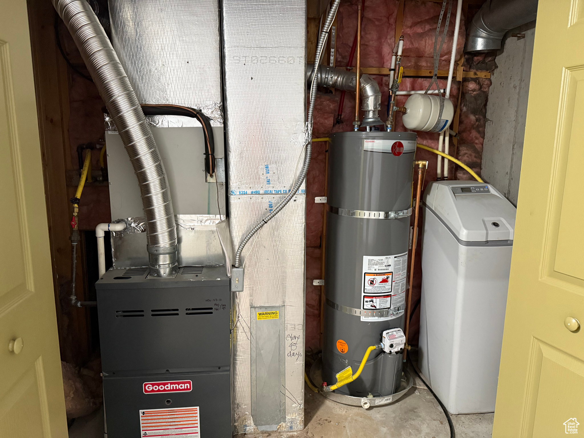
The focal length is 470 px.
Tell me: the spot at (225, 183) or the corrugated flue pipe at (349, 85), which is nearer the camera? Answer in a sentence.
The nearer to the camera, of the spot at (225, 183) and the corrugated flue pipe at (349, 85), is the spot at (225, 183).
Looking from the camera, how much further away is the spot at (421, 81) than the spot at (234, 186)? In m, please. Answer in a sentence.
Along the optical axis, the spot at (421, 81) lies beyond the spot at (234, 186) by 0.64 m.
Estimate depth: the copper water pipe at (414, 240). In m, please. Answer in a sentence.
The distance from the camera to the copper water pipe at (414, 240) is 2.66 m.
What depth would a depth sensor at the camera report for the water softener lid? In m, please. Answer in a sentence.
Seen from the camera, the water softener lid lies at a depth of 2.39 m.
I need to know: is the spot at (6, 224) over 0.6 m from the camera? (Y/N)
Y.
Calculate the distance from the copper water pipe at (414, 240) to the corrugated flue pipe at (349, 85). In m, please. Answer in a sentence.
In the real scene, the copper water pipe at (414, 240) and the corrugated flue pipe at (349, 85) are separated by 0.93 m, point to point.
